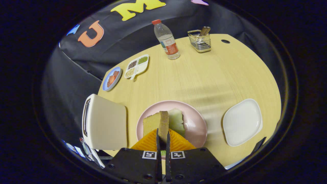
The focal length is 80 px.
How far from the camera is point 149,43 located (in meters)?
0.567

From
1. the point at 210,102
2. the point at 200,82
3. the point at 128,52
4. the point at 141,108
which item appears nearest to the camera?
the point at 210,102

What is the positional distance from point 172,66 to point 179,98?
167 mm

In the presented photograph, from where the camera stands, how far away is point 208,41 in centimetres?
23.8

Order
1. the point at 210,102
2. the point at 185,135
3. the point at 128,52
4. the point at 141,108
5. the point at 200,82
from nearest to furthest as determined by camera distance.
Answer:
the point at 185,135
the point at 210,102
the point at 200,82
the point at 141,108
the point at 128,52

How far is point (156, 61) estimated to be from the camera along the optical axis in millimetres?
393

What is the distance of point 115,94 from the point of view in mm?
412

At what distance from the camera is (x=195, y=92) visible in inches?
10.08

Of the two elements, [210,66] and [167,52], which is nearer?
[210,66]

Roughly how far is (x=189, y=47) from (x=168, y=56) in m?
0.146

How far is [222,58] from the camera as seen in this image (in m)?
0.263

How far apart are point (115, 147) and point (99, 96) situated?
202 millimetres

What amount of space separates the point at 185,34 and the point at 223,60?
474mm

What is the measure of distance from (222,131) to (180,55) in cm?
39.6

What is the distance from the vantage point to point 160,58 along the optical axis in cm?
39.3

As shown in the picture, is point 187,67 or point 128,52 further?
point 128,52

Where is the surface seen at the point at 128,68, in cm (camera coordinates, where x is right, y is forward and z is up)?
(-23.0, 44.5, 17.0)

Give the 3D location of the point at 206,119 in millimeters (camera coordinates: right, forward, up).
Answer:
(119, 205, -89)

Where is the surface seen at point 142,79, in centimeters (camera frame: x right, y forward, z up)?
(-10.6, 37.0, 7.4)

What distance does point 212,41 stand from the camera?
0.320m

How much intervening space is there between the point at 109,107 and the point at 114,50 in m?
0.645

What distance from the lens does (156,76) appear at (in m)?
0.347
